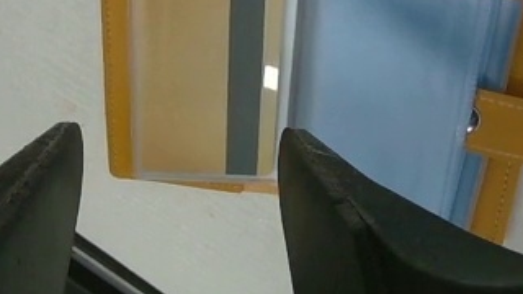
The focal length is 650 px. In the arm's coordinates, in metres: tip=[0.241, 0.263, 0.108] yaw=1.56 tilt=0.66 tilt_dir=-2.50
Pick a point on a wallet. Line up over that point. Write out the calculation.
Wallet: pixel (407, 61)
Where the gripper would land: (299, 25)
Gap right in the image ≈ 0.040 m
Gap up in the image ≈ -0.006 m
Image right, in the arm's axes = (cos(yaw), sin(yaw)) = (cos(1.56), sin(1.56)) = (0.011, 1.000)
Image up, in the arm's axes = (-sin(yaw), cos(yaw)) = (-1.000, 0.011)
Move = gap right × image right + gap up × image up = 0.040 × (0.011, 1.000) + (-0.006) × (-1.000, 0.011) = (0.006, 0.040) m
Goal = tip + move = (0.241, 0.263) + (0.006, 0.040) = (0.247, 0.303) m
Distance to move = √(0.006² + 0.040²) = 0.040 m
Lined up before the move (within 0.02 m)? 0.040 ≥ 0.02, so no
